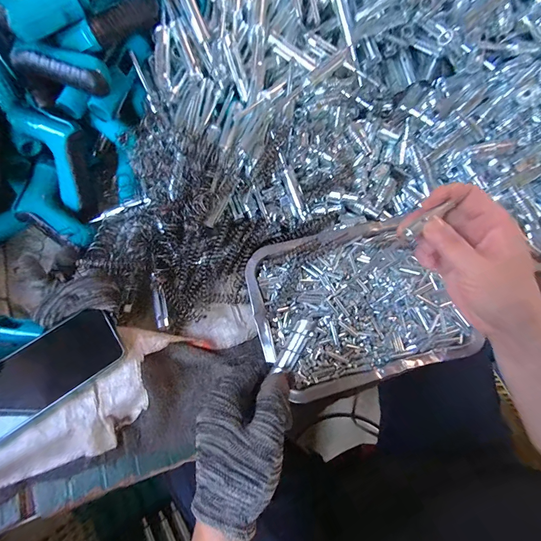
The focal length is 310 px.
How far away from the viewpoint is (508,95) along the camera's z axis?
1.321ft

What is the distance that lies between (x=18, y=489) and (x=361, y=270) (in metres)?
0.448

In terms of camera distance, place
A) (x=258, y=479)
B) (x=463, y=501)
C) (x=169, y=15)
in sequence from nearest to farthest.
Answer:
(x=258, y=479), (x=169, y=15), (x=463, y=501)

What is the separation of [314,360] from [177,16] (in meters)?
0.474

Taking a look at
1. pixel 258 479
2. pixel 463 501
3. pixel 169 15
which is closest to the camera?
pixel 258 479

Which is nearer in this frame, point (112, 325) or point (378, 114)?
point (112, 325)

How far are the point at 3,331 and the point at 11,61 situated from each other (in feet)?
1.026

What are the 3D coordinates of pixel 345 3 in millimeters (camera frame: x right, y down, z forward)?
(107, -381, 438)

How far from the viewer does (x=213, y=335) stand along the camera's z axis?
0.380m

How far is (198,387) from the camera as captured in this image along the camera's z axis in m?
0.360

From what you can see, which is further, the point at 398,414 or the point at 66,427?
the point at 398,414

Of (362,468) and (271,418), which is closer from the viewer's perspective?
(271,418)

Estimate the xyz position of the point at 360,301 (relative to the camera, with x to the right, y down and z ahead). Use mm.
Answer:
(111, 38, 380)

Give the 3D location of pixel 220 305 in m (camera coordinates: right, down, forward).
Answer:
(-0.063, 0.045, 0.391)

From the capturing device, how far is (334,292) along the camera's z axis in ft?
1.229

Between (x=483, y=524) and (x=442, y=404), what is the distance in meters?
0.169

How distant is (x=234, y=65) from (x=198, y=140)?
0.349 feet

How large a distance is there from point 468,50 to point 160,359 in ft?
1.800

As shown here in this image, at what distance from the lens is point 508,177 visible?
0.399 metres

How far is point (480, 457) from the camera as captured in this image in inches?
19.66

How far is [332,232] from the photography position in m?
0.396

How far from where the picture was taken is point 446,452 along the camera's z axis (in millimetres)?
524

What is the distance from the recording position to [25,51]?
34.9cm
